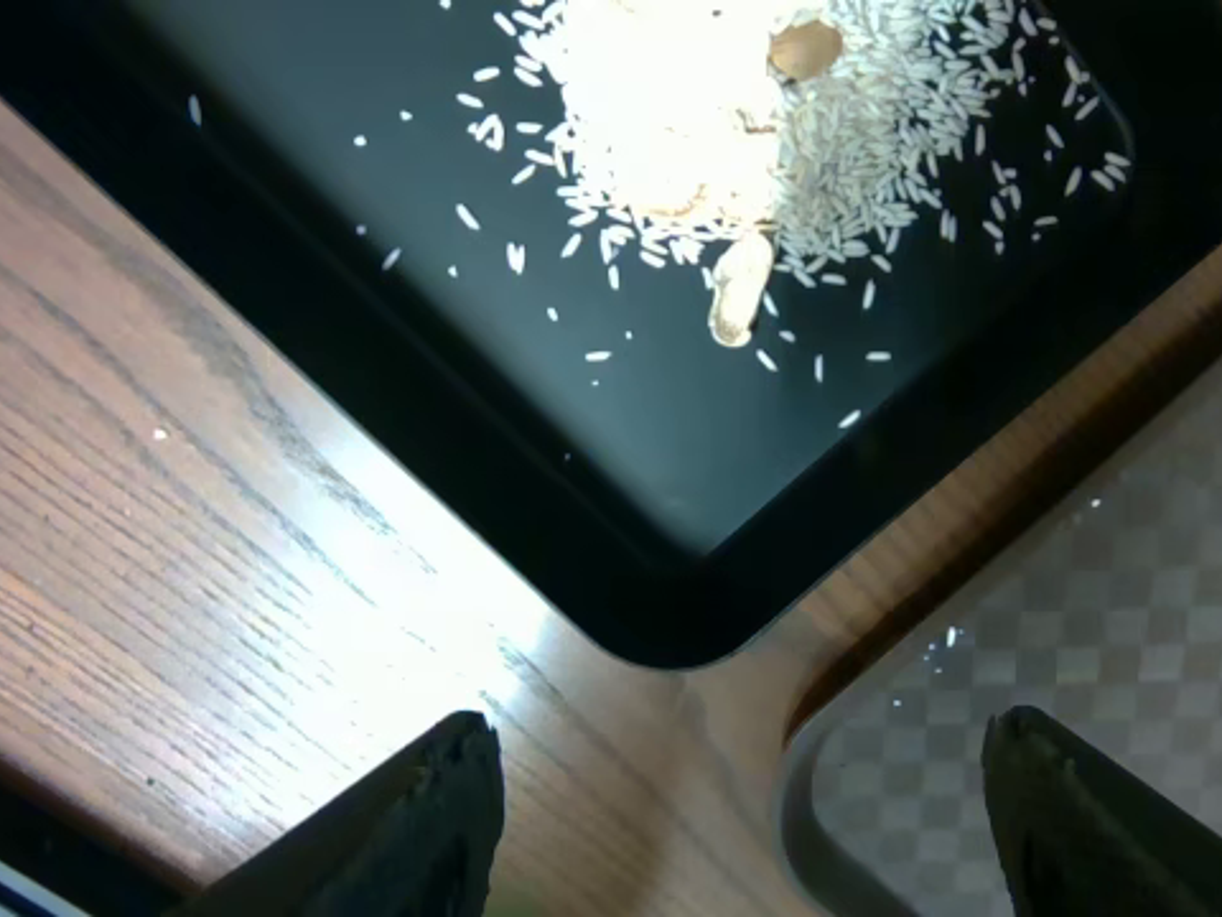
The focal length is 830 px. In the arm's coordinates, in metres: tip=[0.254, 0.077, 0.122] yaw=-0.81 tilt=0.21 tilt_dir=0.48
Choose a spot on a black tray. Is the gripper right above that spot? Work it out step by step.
Black tray: at (670, 492)
Spot straight below the gripper: (705, 462)
Error right in the picture ≈ -0.010 m
Error up in the picture ≈ -0.009 m
Picture right, in the arm's axes = (cos(yaw), sin(yaw)) = (cos(-0.81), sin(-0.81)) = (0.689, -0.724)
Picture up, in the arm's axes = (-sin(yaw), cos(yaw)) = (0.724, 0.689)
Move = error right × picture right + error up × picture up = -0.010 × (0.689, -0.724) + (-0.009) × (0.724, 0.689) = (-0.013, 0.001) m
Target = tip + move = (0.254, 0.077) + (-0.013, 0.001) = (0.241, 0.078) m
Length of the move = √((-0.013)² + 0.001²) = 0.013 m
Lined up (within 0.02 m)? 0.013 < 0.02, so yes
